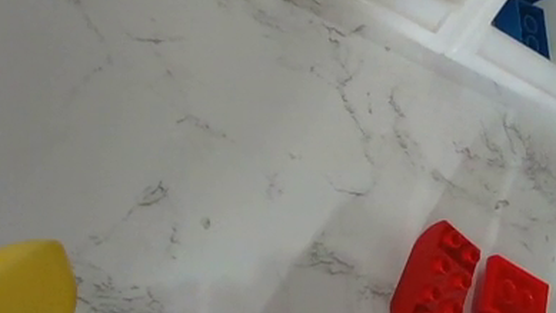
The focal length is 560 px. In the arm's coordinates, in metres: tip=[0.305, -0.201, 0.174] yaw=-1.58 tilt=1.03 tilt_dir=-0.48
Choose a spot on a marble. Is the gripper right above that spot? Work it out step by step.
Marble: at (116, 90)
Going straight down, the gripper lands at: (104, 288)
Offset right in the picture ≈ -0.008 m (measured in the arm's xy plane; from this camera angle, the point appears right of the landing spot)
Offset up in the picture ≈ 0.082 m
Picture right, in the arm's axes = (cos(yaw), sin(yaw)) = (cos(-1.58), sin(-1.58)) = (-0.009, -1.000)
Picture up, in the arm's axes = (-sin(yaw), cos(yaw)) = (1.000, -0.009)
Move = offset right * picture right + offset up * picture up = -0.008 * (-0.009, -1.000) + 0.082 * (1.000, -0.009) = (0.082, 0.007) m
Goal = tip + move = (0.305, -0.201) + (0.082, 0.007) = (0.387, -0.194) m
Length of the move = sqrt(0.082^2 + 0.007^2) = 0.082 m
Lined up (within 0.02 m)? 0.082 >= 0.02, so no
